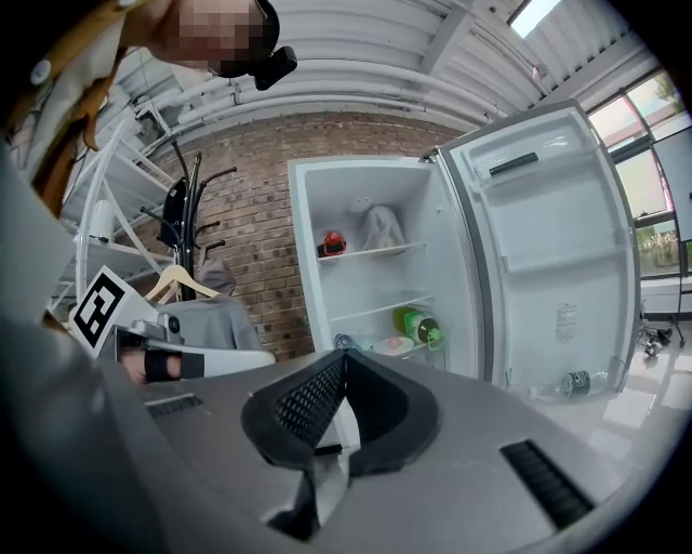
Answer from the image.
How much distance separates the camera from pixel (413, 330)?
57.3 centimetres
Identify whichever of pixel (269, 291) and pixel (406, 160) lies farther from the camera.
pixel (269, 291)
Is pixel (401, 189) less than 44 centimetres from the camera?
no
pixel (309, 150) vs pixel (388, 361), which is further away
pixel (309, 150)
